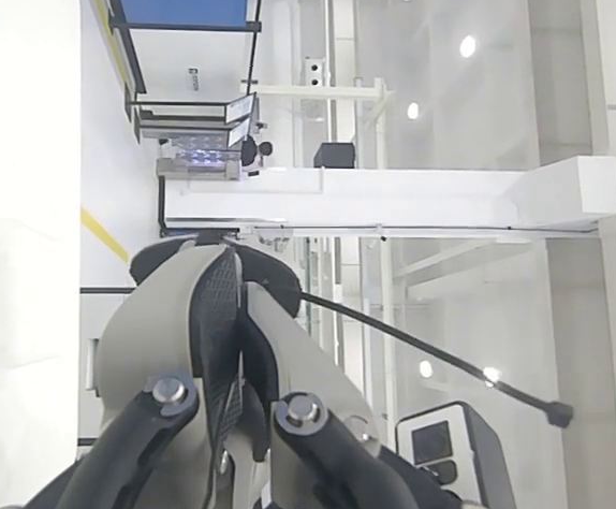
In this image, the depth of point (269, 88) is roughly 4.17 m.
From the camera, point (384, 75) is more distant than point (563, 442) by 1.32 m.
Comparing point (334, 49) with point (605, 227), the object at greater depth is point (334, 49).
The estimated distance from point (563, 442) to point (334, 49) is 3.74 m.
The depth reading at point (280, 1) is 4.46 m.
